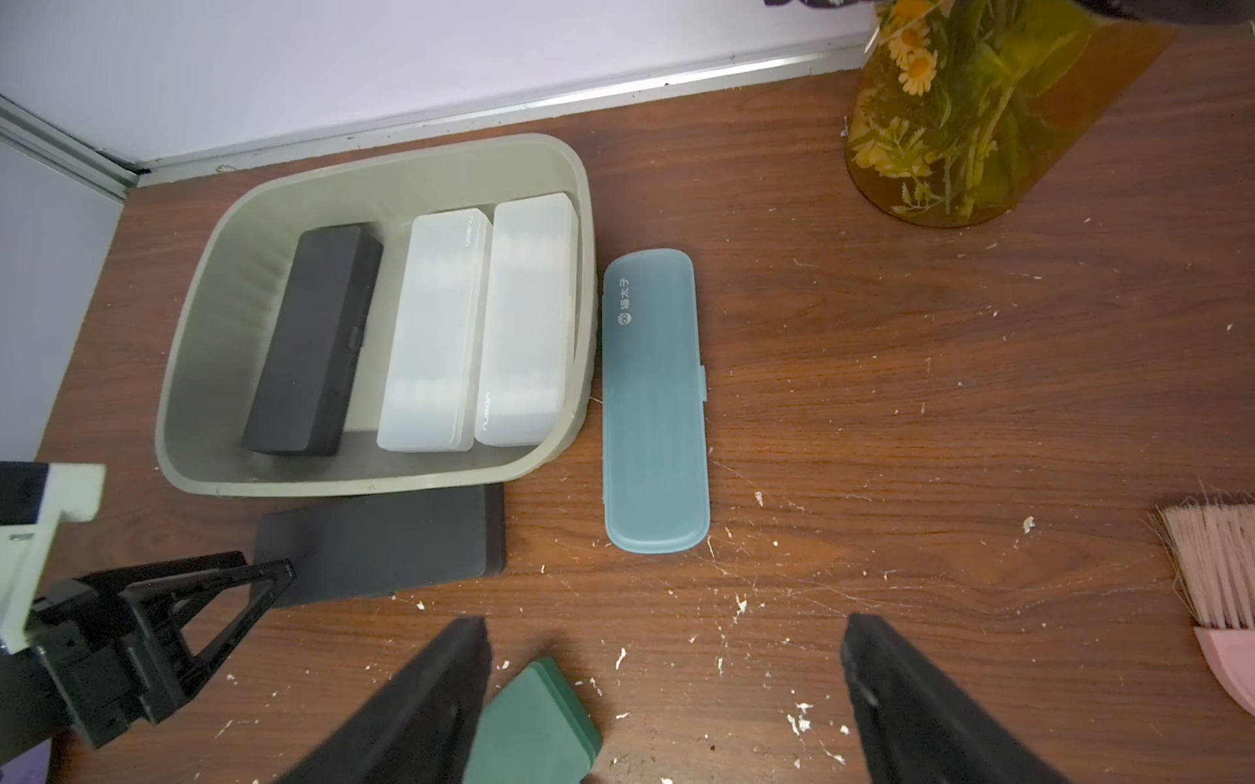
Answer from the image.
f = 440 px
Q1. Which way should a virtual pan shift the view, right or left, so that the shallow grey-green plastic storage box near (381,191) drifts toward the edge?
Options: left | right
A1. right

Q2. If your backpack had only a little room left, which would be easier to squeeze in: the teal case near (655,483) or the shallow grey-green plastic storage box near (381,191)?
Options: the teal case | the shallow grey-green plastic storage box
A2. the teal case

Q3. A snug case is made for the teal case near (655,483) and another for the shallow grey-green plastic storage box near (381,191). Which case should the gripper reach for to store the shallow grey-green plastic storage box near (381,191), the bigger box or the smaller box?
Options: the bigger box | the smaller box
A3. the bigger box

